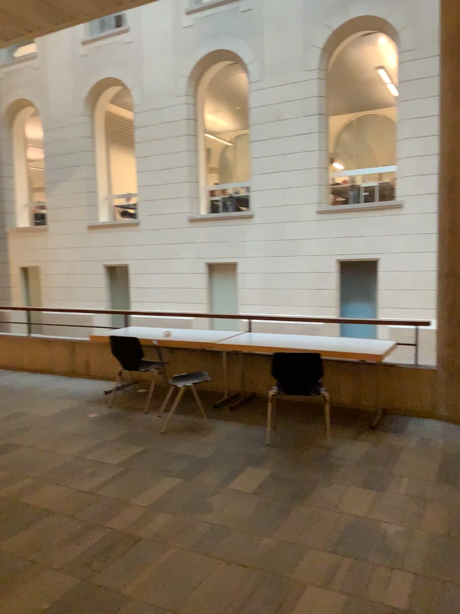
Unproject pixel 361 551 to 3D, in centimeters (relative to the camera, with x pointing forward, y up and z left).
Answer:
(274, -132, -70)

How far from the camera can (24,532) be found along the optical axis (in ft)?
9.84

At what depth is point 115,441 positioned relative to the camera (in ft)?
14.7

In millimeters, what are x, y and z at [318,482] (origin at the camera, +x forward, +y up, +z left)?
(3594, -1248, -619)

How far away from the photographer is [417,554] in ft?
8.90

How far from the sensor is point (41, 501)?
3.38 metres

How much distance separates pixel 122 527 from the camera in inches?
119

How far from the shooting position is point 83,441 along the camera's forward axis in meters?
4.49

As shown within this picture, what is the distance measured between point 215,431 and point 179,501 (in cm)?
138

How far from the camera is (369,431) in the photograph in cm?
459

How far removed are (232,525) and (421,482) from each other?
1437 mm

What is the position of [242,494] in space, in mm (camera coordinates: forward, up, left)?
(3443, -1277, -75)

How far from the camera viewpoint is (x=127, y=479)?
3.69 meters

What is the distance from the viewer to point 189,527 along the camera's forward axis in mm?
3021
